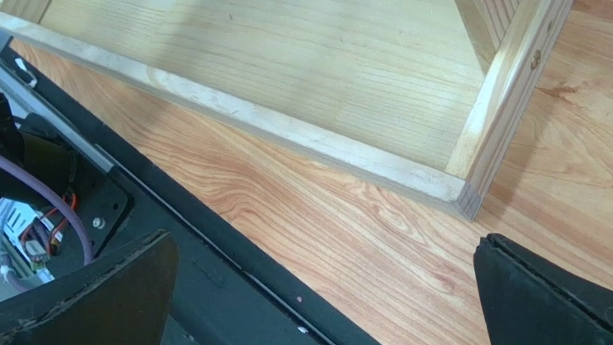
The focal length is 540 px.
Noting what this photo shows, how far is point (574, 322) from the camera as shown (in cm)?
8.7

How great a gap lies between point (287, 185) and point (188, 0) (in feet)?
0.754

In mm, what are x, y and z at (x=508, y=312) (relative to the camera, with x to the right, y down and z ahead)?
(46, 32, 119)

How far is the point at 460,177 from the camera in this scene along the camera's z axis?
0.305 metres

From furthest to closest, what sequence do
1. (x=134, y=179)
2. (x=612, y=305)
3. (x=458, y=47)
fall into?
(x=134, y=179)
(x=458, y=47)
(x=612, y=305)

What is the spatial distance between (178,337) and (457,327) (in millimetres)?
218

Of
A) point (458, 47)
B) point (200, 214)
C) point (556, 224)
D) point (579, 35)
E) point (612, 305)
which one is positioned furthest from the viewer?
point (200, 214)

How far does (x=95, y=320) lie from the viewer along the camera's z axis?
0.337 feet

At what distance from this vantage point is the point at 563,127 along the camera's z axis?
0.336m

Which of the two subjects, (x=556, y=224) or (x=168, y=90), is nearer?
(x=556, y=224)

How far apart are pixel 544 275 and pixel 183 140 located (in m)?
0.416

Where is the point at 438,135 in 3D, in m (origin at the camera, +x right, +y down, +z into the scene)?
(0.092, -0.025, 0.368)

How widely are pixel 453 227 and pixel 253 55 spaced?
0.231 metres

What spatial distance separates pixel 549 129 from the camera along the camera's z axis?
13.37 inches

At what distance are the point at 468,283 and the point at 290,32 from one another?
0.253m

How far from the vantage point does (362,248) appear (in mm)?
376

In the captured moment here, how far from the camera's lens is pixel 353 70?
16.41 inches

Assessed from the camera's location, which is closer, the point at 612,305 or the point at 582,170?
the point at 612,305

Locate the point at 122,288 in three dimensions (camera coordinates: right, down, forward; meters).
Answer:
(-0.039, 0.025, 0.116)

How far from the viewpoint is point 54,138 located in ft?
1.774

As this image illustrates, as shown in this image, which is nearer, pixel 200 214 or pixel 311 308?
pixel 311 308

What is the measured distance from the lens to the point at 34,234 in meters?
0.535

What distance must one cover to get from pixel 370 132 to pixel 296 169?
6.7cm
